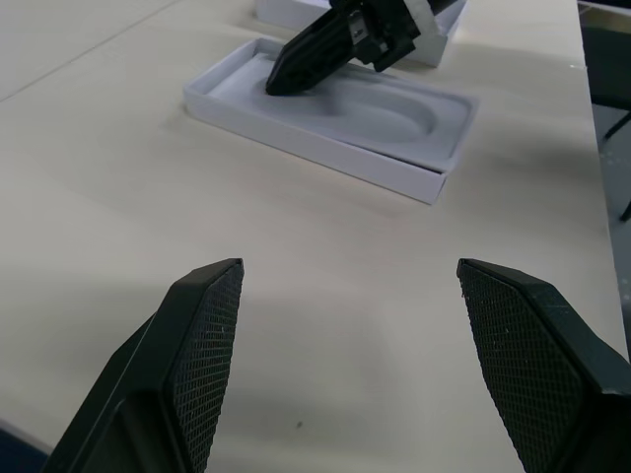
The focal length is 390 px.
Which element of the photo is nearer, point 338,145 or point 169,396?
point 169,396

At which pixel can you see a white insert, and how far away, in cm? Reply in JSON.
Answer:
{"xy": [395, 112], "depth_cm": 26.2}

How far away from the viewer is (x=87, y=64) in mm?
275

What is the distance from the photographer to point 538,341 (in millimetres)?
67

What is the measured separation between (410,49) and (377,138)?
0.189ft

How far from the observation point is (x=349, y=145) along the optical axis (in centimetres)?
22.0

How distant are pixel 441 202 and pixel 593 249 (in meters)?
0.09

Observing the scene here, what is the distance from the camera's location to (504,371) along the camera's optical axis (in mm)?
78

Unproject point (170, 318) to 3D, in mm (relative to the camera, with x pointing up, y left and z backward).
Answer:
(-14, 25, -68)

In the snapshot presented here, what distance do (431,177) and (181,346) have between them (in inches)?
7.22

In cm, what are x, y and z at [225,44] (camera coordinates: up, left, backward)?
(15.4, 7.1, -30.6)

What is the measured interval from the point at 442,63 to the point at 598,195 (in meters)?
0.16

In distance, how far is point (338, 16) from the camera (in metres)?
0.24

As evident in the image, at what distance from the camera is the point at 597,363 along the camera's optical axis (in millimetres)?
58

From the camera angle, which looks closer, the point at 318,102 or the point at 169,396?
the point at 169,396

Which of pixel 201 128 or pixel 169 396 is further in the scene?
pixel 201 128

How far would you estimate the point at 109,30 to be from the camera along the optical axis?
0.31m

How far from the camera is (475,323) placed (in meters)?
0.09
